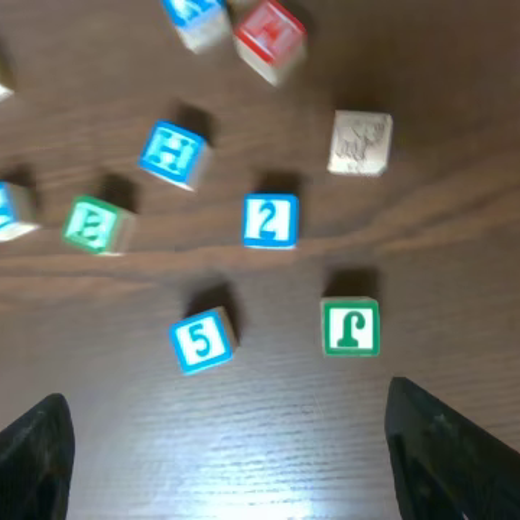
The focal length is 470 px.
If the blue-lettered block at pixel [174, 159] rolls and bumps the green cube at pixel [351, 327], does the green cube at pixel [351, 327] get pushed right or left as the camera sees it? Right
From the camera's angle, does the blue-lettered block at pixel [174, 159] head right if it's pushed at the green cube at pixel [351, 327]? Yes
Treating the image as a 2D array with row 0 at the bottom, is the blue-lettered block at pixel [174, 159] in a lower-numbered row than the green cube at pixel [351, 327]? No
